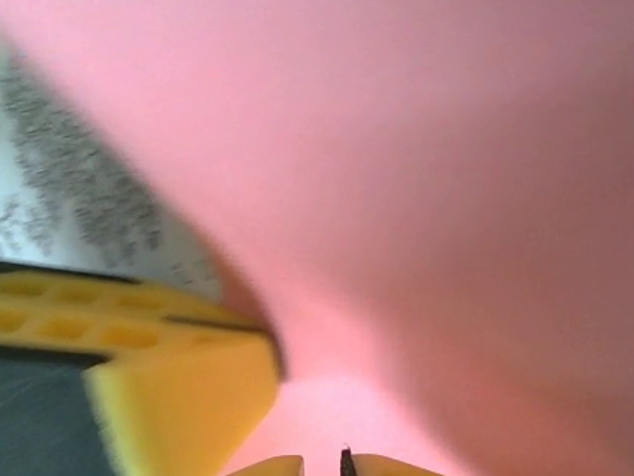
- What's the depth of the paper at 436,123 in this frame?
[A] 0.084 metres
[B] 0.128 metres
- [A] 0.084 metres
- Can you tell how far the spot at 433,271 is from the camera?
[A] 0.042 metres
[B] 0.091 metres
- [B] 0.091 metres
- depth of the spot at 508,404
[A] 0.158 metres
[B] 0.089 metres
[C] 0.050 metres
- [B] 0.089 metres
